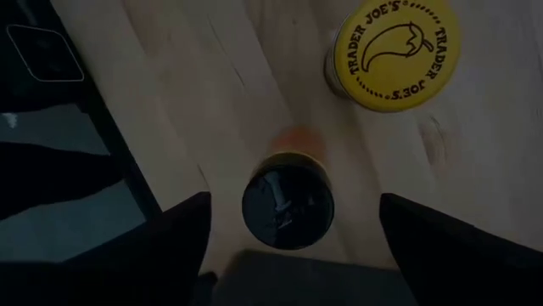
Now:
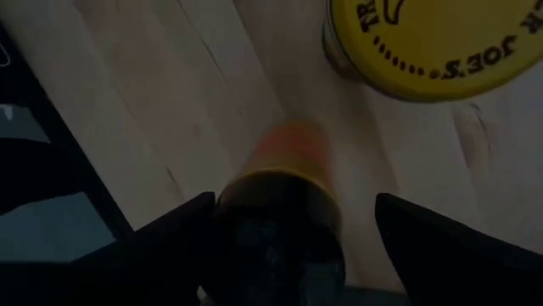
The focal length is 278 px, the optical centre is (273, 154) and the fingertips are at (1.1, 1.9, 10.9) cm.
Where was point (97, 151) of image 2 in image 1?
[140, 150]
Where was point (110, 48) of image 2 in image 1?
[161, 71]
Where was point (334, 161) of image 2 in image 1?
[329, 161]
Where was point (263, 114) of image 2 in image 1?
[276, 121]
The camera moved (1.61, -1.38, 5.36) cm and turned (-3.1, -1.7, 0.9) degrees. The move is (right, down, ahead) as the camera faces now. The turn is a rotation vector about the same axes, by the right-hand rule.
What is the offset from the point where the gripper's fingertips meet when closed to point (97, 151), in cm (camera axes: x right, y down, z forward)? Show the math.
In image 1: (140, 150)
Lens distortion: small
With the camera's turn undone = (140, 150) rotated by (3.1, 1.7, -0.9) degrees = (150, 137)
Disparity in x = 150 - 97 = 53 px
Pixels from centre = 150 - 273 = -123 px
Depth = (focal length × move right - pixels from centre × move ahead) / disparity = (278 × 1.61 - (-123) × 5.36) / 53 = (447.58 - (-659.28)) / 53 = 1106.86 / 53 = 20.9 cm
Right of the camera ≈ -13.5 cm
Down from the camera ≈ -0.2 cm
Offset = (right, down, depth) - fingertips = (-13.5, -0.2, 20.9) - (1.1, 1.9, 10.9) = (-14.6, -2.1, 10.0) cm
If I closed now, would that point be between the fingertips? no
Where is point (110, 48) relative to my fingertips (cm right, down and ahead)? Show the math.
In image 1: (161, 71)
Lens distortion: small
With the camera's turn undone = (161, 71) rotated by (3.1, 1.7, -0.9) degrees = (167, 57)
Disparity in x = 167 - 110 = 57 px
Pixels from centre = 167 - 273 = -106 px
Depth = (focal length × move right - pixels from centre × move ahead) / disparity = (278 × 1.61 - (-106) × 5.36) / 57 = (447.58 - (-568.16)) / 57 = 1015.74 / 57 = 17.8 cm
Right of the camera ≈ -10.6 cm
Down from the camera ≈ -6.9 cm
Offset = (right, down, depth) - fingertips = (-10.6, -6.9, 17.8) - (1.1, 1.9, 10.9) = (-11.7, -8.8, 6.9) cm
If I closed now, would that point be between the fingertips? no
